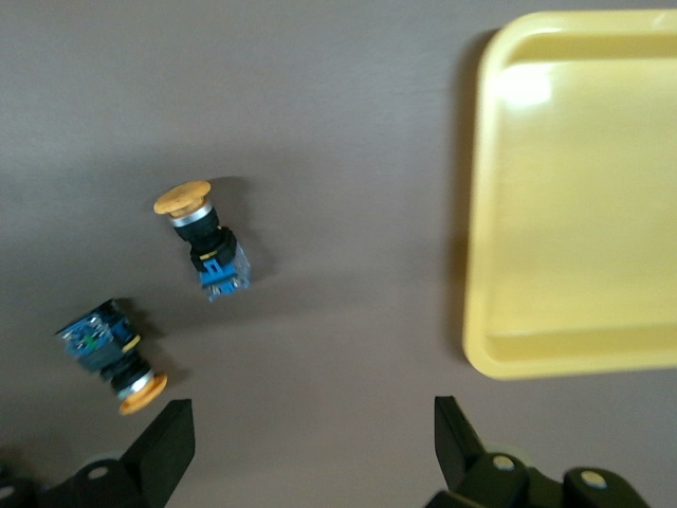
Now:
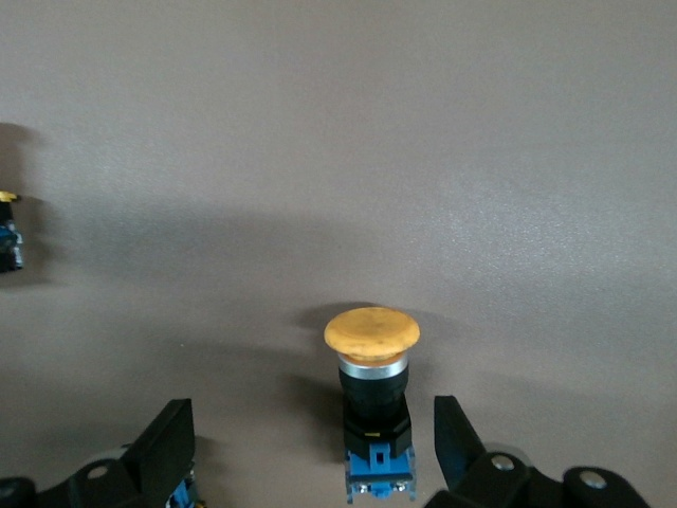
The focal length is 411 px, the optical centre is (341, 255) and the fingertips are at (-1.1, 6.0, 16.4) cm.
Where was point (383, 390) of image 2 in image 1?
[198, 228]
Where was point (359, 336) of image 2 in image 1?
[169, 200]
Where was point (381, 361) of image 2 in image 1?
[188, 211]
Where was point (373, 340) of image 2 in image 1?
[176, 200]
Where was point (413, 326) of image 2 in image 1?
[202, 185]
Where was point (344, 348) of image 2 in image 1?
[162, 211]
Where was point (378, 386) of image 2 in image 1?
[194, 227]
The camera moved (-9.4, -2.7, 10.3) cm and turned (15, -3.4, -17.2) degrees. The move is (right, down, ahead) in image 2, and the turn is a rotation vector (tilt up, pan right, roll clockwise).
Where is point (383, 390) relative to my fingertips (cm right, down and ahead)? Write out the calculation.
In image 1: (198, 228)
Lens distortion: small
Corrected for the turn = (198, 228) rotated by (-15, 3.4, 17.2) degrees = (222, 297)
Shift in x = 222 - 383 = -161 px
Pixels from centre = 222 - 341 = -119 px
Depth = (focal length · move right - pixels from centre · move ahead) / shift = (411 · (-9.4) - (-119) · 10.3) / (-161) = (-3863.4 - (-1225.7)) / (-161) = -2637.7 / (-161) = 16.4 cm
Right of the camera = (x - centre x) · depth / focal length = (383 - 341) · 16.4 / 411 = 1.7 cm
Down from the camera = (y - centre y) · depth / focal length = (390 - 255) · 16.4 / 411 = 5.4 cm
Offset = (right, down, depth) - fingertips = (1.7, 5.4, 16.4) - (-1.1, 6.0, 16.4) = (2.8, -0.6, 0.0) cm
Between the fingers? maybe
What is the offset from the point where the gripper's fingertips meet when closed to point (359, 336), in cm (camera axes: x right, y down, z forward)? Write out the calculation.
In image 1: (169, 200)
Lens distortion: small
Corrected for the turn = (169, 200) rotated by (-15, 3.4, 17.2) degrees = (206, 263)
Shift in x = 206 - 359 = -153 px
Pixels from centre = 206 - 341 = -135 px
Depth = (focal length · move right - pixels from centre · move ahead) / shift = (411 · (-9.4) - (-135) · 10.3) / (-153) = (-3863.4 - (-1390.5)) / (-153) = -2472.9 / (-153) = 16.2 cm
Right of the camera = (x - centre x) · depth / focal length = (359 - 341) · 16.2 / 411 = 0.7 cm
Down from the camera = (y - centre y) · depth / focal length = (336 - 255) · 16.2 / 411 = 3.2 cm
Offset = (right, down, depth) - fingertips = (0.7, 3.2, 16.2) - (-1.1, 6.0, 16.4) = (1.8, -2.8, -0.2) cm
Between the fingers? no
